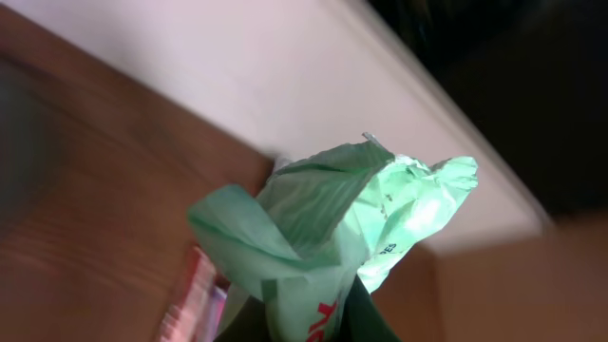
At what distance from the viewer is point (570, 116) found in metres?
0.690

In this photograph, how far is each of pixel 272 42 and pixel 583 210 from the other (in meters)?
0.993

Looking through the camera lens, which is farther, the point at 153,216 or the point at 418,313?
the point at 418,313

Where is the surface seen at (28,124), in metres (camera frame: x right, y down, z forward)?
(-0.409, -0.069, 0.450)

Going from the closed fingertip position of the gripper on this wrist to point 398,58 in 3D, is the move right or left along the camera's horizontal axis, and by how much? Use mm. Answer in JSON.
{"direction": "right", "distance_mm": 155}

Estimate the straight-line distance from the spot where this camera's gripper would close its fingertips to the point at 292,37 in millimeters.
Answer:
455

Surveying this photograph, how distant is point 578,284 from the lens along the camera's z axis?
2.677ft

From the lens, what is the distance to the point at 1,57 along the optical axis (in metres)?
0.457

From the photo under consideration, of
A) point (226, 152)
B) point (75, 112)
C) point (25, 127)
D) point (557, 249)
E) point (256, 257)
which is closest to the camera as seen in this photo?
point (256, 257)

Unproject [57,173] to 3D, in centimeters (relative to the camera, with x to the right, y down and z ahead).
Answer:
(-37.0, 0.3, 45.3)

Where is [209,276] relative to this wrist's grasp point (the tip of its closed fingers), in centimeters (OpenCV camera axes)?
(-16.4, 14.5, 42.8)

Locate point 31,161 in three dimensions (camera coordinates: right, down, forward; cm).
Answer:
(-39.3, -1.4, 43.7)

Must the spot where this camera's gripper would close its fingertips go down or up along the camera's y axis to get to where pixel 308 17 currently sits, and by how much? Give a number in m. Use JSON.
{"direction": "up", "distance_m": 0.261}

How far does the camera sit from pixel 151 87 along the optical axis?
595mm

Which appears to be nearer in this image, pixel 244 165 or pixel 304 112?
pixel 304 112

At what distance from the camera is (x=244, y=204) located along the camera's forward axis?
80 mm

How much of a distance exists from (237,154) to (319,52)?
310 millimetres

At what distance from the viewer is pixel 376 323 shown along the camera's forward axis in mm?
60

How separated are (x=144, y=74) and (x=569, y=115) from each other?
90.3 cm

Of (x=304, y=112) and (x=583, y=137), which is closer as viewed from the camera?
(x=304, y=112)

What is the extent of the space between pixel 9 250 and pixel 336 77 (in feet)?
1.734

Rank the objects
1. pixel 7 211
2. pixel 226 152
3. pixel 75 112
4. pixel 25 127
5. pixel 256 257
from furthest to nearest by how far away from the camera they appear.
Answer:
1. pixel 226 152
2. pixel 75 112
3. pixel 25 127
4. pixel 7 211
5. pixel 256 257

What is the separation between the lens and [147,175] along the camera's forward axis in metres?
0.545

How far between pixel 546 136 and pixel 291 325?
900 mm

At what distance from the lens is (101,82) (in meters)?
0.545

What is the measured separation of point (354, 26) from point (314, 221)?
46.0 centimetres

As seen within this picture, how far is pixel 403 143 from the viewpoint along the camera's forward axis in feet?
2.208
